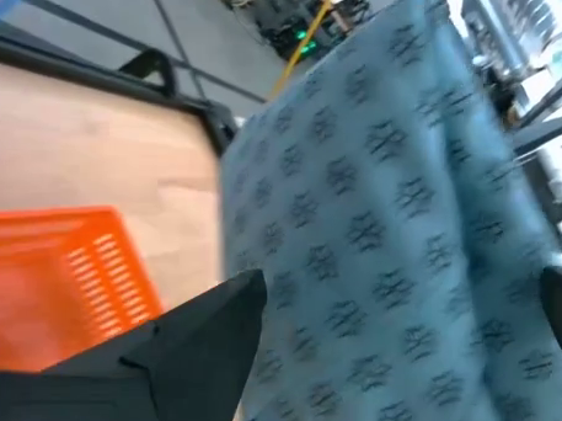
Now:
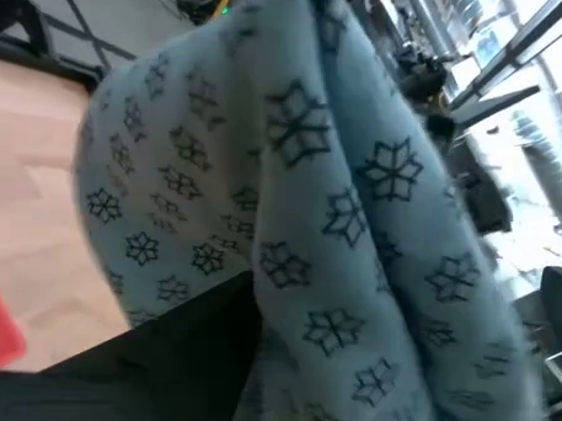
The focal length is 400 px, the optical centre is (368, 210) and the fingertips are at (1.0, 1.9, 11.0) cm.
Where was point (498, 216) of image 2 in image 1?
out of view
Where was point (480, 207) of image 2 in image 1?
[553, 225]
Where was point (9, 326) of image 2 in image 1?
[157, 304]
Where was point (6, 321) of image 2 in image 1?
[156, 300]
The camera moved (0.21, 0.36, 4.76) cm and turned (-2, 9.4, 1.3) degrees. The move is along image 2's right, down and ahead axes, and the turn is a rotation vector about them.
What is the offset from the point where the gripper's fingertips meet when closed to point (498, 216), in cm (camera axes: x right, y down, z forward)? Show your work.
Same point in image 1: out of view, so can't triangulate
Depth ≈ 33.5 cm
Right of the camera ≈ 11.0 cm
Down from the camera ≈ 0.4 cm
From the fingertips = (right, down, depth) - fingertips = (11.0, 0.4, 33.5) - (1.0, 1.9, 11.0) = (10.0, -1.5, 22.5) cm
Between the fingers? no
